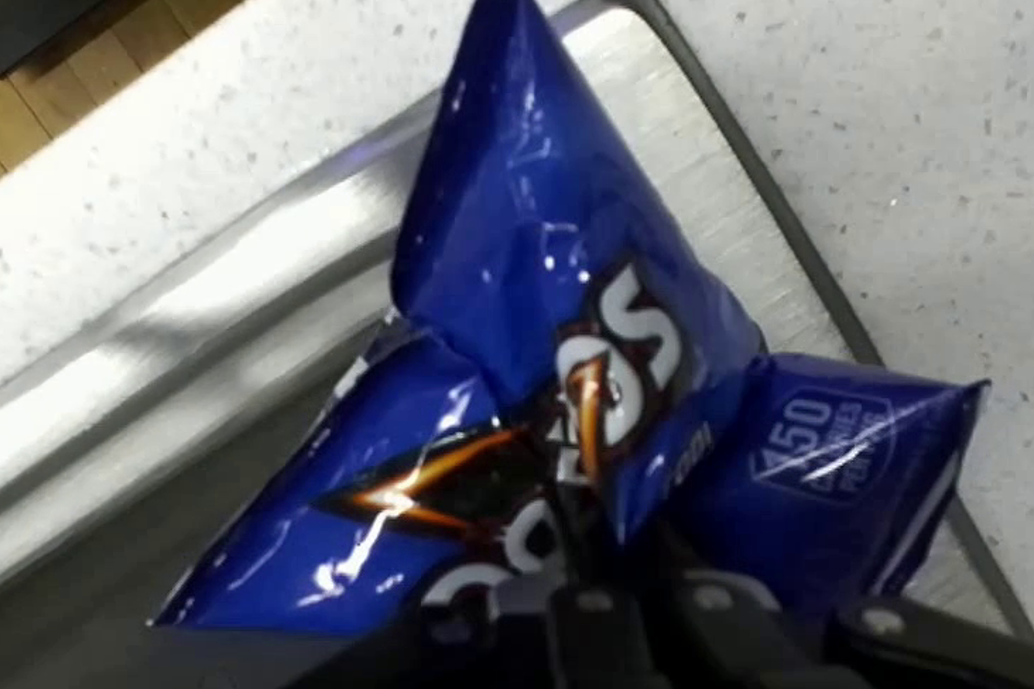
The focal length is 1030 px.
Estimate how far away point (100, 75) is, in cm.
105.5
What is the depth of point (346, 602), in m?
0.156
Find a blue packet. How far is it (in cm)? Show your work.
Position in the image: (810, 506)
Opposite edges: (741, 407), (936, 528)
Span in pixels = sqrt((936 - 741)^2 + (528 - 407)^2) = 229 px
Actual span: about 3.3 cm
Distance from the camera = focal length * actual span / span in pixels = 1030 * 3.3 / 229 = 14.8 cm
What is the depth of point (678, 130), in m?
0.243
